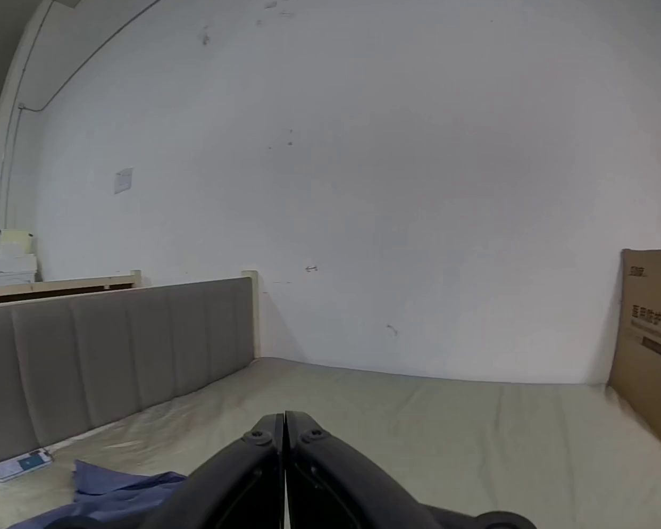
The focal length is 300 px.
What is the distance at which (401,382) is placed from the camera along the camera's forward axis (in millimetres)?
995

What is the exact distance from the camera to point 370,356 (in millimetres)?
1149

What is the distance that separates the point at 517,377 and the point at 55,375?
4.680 feet

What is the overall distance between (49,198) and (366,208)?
337.7 cm

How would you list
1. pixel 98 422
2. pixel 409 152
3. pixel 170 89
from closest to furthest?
pixel 98 422
pixel 409 152
pixel 170 89

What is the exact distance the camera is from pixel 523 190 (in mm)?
943

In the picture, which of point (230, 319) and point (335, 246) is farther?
point (335, 246)

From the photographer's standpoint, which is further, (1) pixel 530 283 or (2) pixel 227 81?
(2) pixel 227 81

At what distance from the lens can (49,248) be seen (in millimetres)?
2236

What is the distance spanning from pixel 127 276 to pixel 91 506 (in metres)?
1.486

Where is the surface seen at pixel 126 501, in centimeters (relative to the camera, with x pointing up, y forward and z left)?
(-41.0, 32.9, 34.0)

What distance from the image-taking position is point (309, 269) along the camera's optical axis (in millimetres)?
1232

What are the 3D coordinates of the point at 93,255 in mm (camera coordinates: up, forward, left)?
(102, 1844, 1813)

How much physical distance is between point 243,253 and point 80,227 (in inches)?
70.79

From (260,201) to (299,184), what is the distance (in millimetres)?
203

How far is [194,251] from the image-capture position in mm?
1448

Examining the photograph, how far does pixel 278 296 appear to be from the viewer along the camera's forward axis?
1285mm

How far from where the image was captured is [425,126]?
1056 millimetres

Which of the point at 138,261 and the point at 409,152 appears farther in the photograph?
the point at 138,261

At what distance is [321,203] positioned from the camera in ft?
3.970

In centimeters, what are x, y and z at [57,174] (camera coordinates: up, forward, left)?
(101.3, 217.7, 278.8)

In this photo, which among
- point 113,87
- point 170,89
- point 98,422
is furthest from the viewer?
point 113,87

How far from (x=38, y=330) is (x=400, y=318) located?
3.699ft
